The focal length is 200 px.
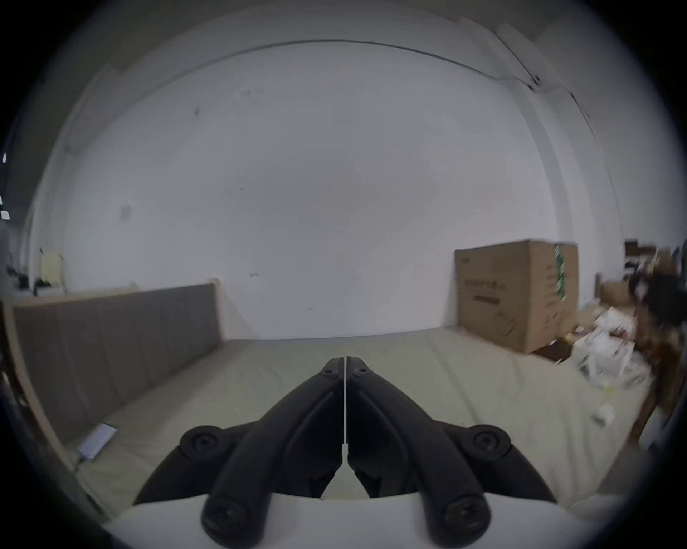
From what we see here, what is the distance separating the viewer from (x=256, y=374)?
717mm

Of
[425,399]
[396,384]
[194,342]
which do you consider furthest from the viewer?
[194,342]

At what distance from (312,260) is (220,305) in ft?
2.139

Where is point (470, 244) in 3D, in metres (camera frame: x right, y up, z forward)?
(0.848, 0.207, 1.184)

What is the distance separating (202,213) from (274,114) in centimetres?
87.2

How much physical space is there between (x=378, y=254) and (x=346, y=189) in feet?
1.411

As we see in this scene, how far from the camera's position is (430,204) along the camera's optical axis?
1168mm

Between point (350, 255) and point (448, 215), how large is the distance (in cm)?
69.7

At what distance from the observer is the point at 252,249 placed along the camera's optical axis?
1.130 metres

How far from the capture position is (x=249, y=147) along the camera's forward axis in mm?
1114

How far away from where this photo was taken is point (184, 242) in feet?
3.621

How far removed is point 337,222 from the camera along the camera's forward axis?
3.770 ft

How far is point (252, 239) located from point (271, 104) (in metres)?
1.077

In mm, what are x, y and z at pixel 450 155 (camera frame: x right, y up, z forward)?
(765, 860, 1165)

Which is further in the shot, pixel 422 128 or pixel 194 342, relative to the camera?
pixel 422 128

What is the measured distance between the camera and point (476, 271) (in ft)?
3.233

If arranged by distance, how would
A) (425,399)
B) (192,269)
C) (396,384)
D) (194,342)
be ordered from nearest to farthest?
(425,399), (396,384), (194,342), (192,269)

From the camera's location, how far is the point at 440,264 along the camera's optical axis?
1179 millimetres

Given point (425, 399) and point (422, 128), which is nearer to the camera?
point (425, 399)

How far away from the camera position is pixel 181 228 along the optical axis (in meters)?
1.101

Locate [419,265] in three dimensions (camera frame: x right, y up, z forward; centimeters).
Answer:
(45.9, 6.3, 117.3)

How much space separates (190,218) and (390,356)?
148.8 centimetres

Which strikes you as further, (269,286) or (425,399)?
(269,286)
